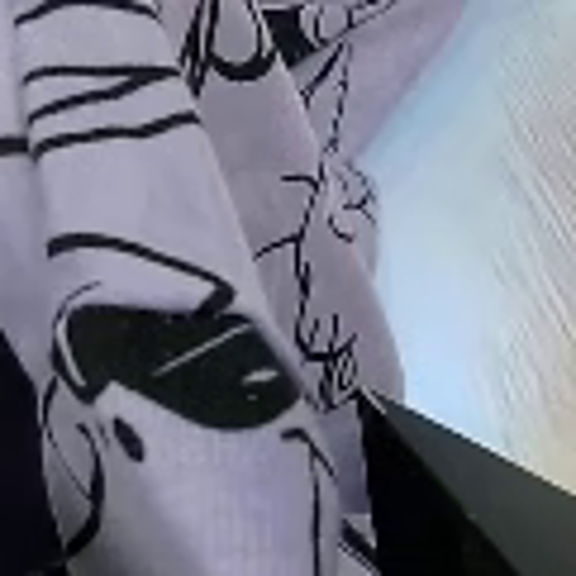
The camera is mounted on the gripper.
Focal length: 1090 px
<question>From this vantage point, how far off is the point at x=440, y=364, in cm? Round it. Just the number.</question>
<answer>41</answer>
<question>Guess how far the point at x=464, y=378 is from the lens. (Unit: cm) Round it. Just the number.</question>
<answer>41</answer>
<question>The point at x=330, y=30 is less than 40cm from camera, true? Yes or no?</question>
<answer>no</answer>
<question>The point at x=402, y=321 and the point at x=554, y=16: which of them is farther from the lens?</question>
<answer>point at x=554, y=16</answer>
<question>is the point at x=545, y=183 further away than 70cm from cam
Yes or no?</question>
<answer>no</answer>
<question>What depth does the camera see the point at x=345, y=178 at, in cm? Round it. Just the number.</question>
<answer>46</answer>
